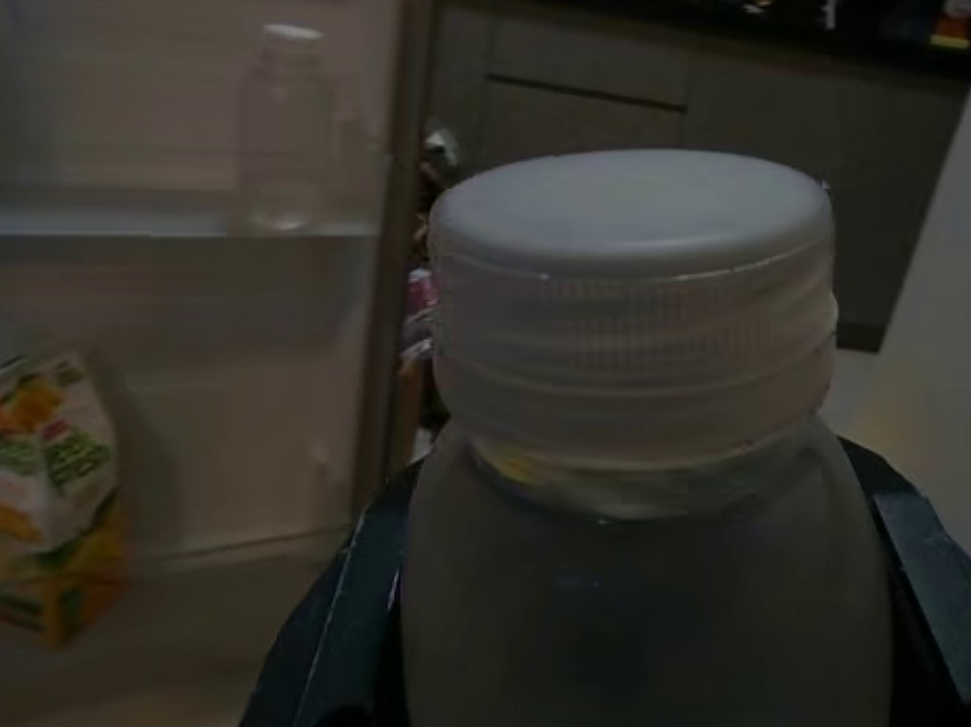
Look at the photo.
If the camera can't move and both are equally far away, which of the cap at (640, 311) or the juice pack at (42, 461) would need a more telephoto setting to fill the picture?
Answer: the cap
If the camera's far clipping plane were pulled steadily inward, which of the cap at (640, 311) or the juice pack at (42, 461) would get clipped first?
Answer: the juice pack
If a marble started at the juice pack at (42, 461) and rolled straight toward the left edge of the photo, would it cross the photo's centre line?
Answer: no
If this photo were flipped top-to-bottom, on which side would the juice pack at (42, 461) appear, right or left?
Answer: left
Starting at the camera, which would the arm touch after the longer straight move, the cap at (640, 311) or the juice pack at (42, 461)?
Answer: the juice pack
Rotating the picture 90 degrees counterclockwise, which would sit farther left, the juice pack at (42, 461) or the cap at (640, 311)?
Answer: the cap
